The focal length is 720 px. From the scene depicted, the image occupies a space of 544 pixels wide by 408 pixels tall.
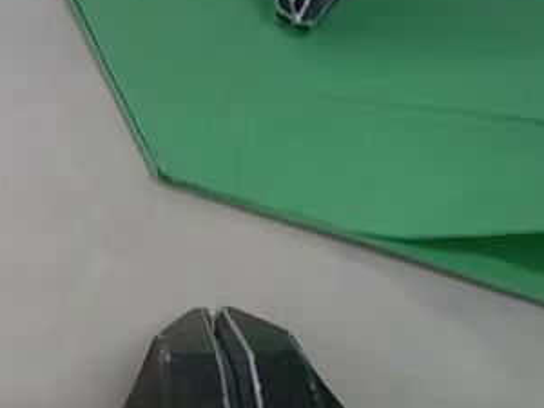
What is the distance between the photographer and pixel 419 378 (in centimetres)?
10.0

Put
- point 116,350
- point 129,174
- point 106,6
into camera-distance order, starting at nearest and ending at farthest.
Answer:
point 116,350, point 129,174, point 106,6

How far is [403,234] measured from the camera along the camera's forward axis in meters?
0.117

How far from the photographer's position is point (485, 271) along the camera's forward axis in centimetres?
11.2

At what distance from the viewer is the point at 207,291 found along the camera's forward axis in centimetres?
10.4

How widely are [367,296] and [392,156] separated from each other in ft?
0.095

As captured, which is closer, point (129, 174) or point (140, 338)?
point (140, 338)

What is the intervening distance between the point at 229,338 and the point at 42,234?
1.63 inches

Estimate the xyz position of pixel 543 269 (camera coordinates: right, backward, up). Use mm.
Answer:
(41, -115, -10)

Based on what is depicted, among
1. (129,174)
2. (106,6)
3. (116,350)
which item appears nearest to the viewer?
(116,350)

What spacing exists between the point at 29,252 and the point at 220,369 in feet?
0.158

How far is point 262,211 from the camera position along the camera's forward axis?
11.7cm

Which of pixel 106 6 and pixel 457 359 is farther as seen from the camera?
pixel 106 6

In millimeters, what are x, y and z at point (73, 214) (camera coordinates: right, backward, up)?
(-32, -113, -2)

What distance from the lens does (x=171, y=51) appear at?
5.41 inches

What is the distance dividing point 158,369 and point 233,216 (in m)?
0.044

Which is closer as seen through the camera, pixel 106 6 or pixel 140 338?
pixel 140 338

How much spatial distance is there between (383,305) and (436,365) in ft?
0.036

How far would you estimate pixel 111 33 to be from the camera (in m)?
0.140

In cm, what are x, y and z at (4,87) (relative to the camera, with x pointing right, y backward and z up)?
(-5.0, -13.0, 2.2)

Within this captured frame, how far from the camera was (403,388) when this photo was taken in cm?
9.8

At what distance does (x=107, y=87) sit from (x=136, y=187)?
2.4 centimetres

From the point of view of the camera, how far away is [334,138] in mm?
127
